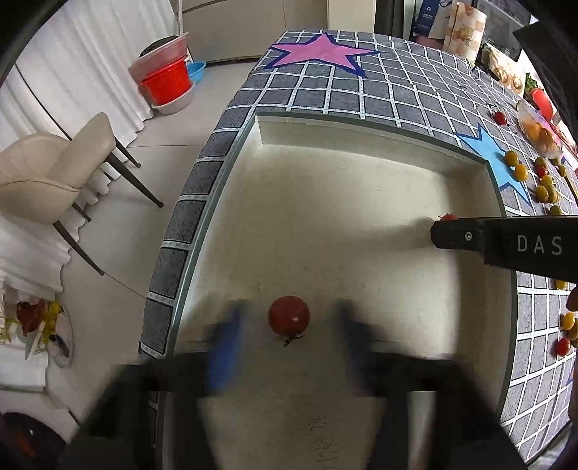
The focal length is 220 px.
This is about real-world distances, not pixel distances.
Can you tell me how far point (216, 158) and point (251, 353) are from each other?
0.532 feet

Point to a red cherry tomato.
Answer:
(289, 316)

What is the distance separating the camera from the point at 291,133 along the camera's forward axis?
169mm

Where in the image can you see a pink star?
(322, 50)

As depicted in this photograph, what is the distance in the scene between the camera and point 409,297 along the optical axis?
0.413 ft

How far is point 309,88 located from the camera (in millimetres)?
218

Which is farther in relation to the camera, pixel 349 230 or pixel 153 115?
pixel 153 115

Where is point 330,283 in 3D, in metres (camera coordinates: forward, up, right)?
(0.134, -0.022, 0.024)

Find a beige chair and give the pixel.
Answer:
(54, 174)

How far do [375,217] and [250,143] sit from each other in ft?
0.360

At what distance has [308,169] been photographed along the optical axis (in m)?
0.168

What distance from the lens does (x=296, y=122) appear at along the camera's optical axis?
6.21 inches

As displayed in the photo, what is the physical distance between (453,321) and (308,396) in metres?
0.107

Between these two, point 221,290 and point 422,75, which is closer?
point 221,290

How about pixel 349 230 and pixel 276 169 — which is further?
pixel 276 169

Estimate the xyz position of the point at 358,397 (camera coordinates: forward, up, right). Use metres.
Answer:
(0.106, -0.090, 0.040)

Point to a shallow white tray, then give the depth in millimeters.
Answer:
(361, 125), 148 millimeters

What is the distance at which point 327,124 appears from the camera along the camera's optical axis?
154 mm

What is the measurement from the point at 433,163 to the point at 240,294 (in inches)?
7.30

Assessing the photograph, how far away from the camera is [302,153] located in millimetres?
176

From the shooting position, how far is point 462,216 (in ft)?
0.471
